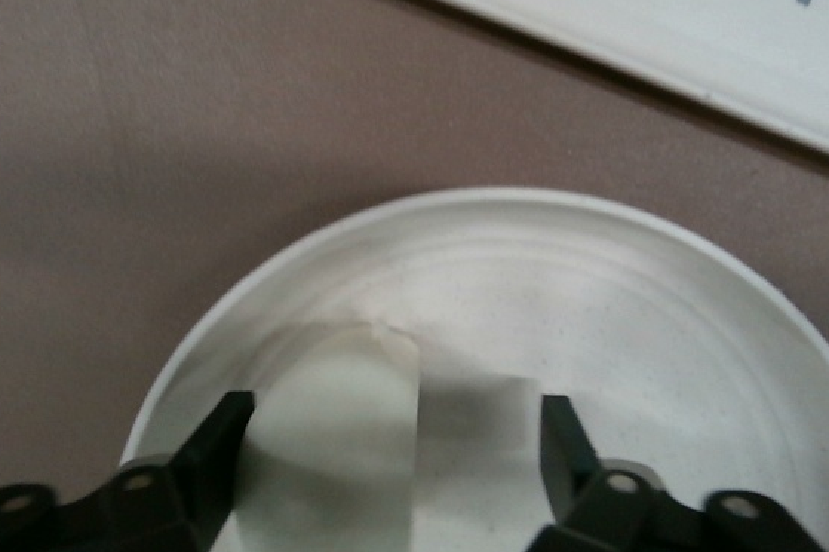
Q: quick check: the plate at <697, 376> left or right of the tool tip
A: Right
